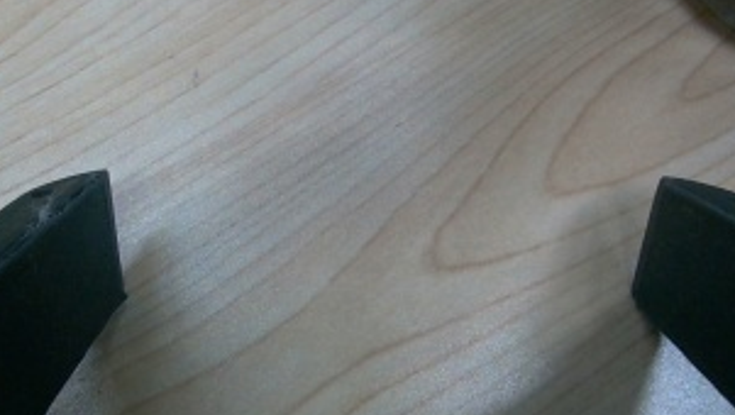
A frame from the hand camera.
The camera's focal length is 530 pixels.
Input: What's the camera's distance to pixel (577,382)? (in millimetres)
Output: ~94 mm.
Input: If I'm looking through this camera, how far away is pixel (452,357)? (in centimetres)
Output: ~9.4 cm.
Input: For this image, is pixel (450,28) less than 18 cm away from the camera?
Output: Yes.
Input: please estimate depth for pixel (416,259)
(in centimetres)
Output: ~9.9 cm.
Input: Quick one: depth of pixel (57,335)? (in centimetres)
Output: ~6.7 cm.
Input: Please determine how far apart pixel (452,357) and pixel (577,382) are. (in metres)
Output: ~0.021 m.
